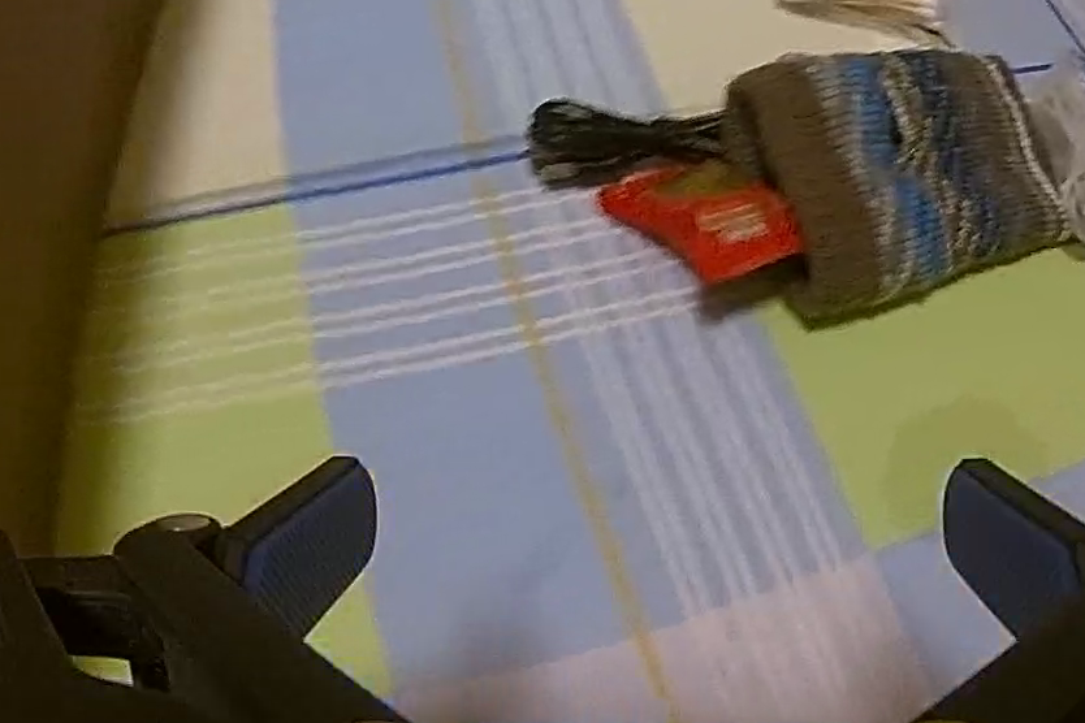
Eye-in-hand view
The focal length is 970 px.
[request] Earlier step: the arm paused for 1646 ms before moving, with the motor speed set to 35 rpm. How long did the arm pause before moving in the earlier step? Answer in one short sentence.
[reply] The arm paused for 1646 ms.
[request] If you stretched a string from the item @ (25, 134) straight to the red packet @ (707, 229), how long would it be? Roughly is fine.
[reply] 20cm.
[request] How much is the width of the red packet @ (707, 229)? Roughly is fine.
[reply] 3cm.
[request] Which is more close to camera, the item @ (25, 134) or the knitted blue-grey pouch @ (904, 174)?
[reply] The item @ (25, 134).
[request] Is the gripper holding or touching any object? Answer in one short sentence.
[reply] No, the gripper is open and there is nothing between its fingers.
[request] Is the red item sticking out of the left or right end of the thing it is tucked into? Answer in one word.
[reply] Left
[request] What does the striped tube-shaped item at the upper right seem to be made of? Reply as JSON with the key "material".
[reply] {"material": "knitted yarn"}
